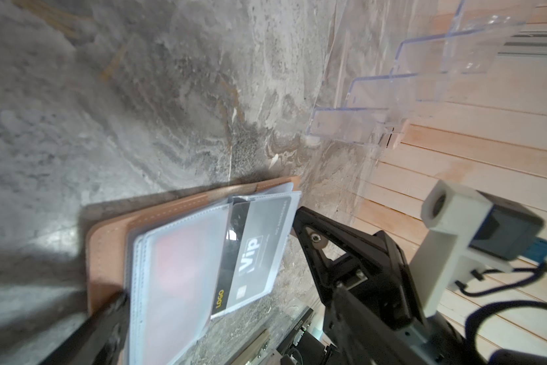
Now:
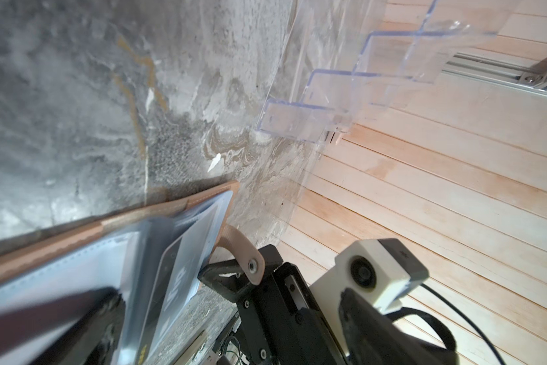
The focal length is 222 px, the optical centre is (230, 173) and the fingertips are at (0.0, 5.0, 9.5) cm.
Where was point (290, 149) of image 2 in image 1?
[340, 153]
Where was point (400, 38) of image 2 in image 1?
[433, 41]
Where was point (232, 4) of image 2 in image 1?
[283, 44]
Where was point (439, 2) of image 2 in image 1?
[464, 2]
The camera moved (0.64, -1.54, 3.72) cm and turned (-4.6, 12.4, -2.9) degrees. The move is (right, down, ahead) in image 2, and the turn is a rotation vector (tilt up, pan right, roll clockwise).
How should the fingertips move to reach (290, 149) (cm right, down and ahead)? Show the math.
Match in image 1: (340, 153)
Lens distortion: small
With the camera's turn undone = (340, 153) rotated by (4.6, -12.4, 2.9) degrees = (287, 141)
Shift in y = 141 - 149 = -8 px, too small to triangulate
Estimated depth ≈ 28.1 cm
Right of the camera = (x - centre x) · depth / focal length = (290 - 230) · 28.1 / 222 = 7.6 cm
Down from the camera = (y - centre y) · depth / focal length = (149 - 173) · 28.1 / 222 = -3.0 cm
From the fingertips = (right, down, depth) - fingertips = (7.6, -3.0, 28.1) - (0.0, 5.0, 9.5) = (7.6, -8.0, 18.6) cm
Would closing now pinch that exact spot? no
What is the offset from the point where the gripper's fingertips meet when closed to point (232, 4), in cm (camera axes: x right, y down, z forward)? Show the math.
Match in image 1: (283, 44)
Lens distortion: small, but non-square pixels can throw off triangulation
Estimated depth ≈ 9.0 cm
Right of the camera ≈ 0.1 cm
Down from the camera ≈ -6.5 cm
From the fingertips = (right, down, depth) - fingertips = (0.1, -6.5, 9.0) - (0.0, 5.0, 9.5) = (0.1, -11.5, -0.5) cm
Would closing now pinch that exact spot? no
